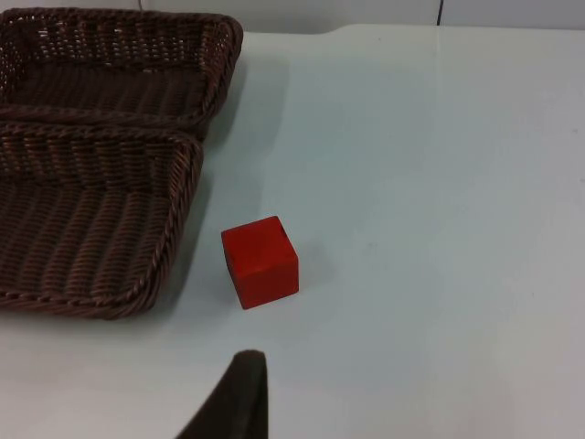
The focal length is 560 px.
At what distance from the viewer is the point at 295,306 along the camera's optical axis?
1.500 ft

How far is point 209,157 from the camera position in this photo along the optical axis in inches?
22.83

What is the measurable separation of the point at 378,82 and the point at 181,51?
231 millimetres

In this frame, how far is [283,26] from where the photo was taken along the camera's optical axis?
756 millimetres

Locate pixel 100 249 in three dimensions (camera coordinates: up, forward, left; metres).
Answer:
(-0.012, 0.489, 0.167)

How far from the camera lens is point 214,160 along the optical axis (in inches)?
22.70

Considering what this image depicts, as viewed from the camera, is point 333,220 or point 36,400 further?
point 333,220

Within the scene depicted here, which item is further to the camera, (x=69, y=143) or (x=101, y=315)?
(x=69, y=143)

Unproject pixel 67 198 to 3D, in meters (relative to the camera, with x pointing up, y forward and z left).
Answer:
(0.035, 0.531, 0.212)

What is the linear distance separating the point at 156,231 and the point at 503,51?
47.2 centimetres

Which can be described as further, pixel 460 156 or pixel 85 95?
pixel 85 95

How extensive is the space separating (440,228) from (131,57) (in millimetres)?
409

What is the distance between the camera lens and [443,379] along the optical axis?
412mm

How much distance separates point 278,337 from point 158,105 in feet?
1.023

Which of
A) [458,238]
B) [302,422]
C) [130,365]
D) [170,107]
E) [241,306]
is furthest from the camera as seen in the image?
[170,107]

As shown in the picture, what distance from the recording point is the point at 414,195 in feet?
1.748

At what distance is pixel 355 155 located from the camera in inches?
22.52

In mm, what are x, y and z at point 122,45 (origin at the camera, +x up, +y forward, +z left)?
(220, 650, 194)

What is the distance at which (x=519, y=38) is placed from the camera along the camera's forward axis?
698mm

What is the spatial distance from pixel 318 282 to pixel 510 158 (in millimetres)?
244

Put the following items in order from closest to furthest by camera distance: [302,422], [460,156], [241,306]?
1. [302,422]
2. [241,306]
3. [460,156]

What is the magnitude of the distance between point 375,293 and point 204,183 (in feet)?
0.681

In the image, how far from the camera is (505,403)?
398mm
